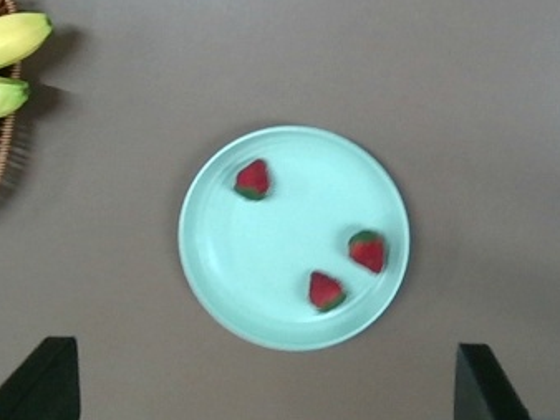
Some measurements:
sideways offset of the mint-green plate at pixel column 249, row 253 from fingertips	Left: 1.7 in
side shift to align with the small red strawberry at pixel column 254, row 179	Left: 1.5 in
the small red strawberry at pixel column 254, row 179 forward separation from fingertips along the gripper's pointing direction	15.6 in
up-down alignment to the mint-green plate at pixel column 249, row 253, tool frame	Down: 3.1 in
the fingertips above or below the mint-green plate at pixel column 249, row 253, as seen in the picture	Below
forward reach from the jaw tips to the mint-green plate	16.1 in
